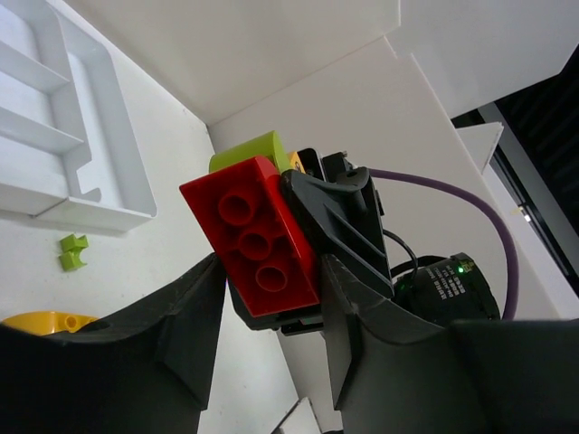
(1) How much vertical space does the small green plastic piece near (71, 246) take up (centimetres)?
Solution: Approx. 1.6cm
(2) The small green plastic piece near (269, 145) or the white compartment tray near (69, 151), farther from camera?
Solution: The white compartment tray
